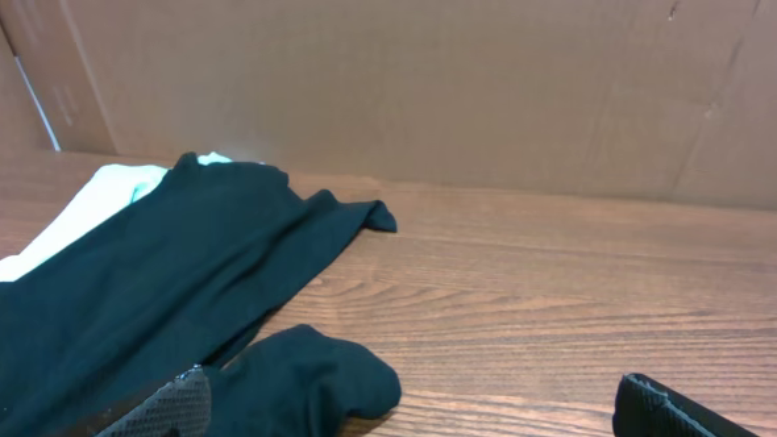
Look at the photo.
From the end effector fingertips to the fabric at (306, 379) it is 0.19 metres.
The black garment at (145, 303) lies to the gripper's left.
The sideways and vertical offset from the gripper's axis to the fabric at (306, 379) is 0.07 metres to the left and 0.12 metres down.
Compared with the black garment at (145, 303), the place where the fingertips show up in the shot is lower.
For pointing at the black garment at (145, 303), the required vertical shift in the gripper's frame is down.
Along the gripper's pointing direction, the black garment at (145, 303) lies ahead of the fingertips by 0.19 metres.
